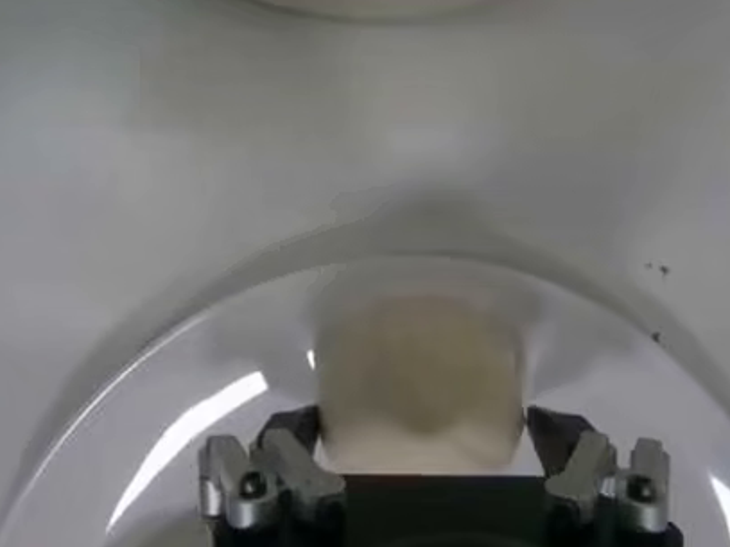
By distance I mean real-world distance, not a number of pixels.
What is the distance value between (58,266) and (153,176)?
0.179ft

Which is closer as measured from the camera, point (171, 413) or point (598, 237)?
point (171, 413)

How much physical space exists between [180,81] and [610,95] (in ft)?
0.643

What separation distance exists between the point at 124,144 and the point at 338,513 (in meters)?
0.190

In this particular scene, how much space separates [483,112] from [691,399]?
15.0 centimetres

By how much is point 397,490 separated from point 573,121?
0.618 feet

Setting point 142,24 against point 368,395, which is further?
point 142,24

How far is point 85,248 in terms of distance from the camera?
0.257 m

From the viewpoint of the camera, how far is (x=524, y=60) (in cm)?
26.8

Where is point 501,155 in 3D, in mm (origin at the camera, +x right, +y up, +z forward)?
(62, 53, 263)

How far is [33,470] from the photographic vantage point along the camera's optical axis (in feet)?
0.801

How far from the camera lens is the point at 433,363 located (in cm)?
22.8

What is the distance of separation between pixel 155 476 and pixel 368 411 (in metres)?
0.087

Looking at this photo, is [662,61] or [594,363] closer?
[594,363]

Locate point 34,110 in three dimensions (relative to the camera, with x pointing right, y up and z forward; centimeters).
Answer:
(-14.4, 7.1, 26.5)

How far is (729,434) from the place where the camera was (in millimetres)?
219

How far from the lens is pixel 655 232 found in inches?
10.19

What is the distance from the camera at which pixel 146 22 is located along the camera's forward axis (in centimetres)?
27.0

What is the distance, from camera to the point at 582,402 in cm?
23.5

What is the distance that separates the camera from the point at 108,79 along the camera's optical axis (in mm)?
267

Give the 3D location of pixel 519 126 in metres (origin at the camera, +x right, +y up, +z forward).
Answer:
(0.071, 0.067, 0.265)
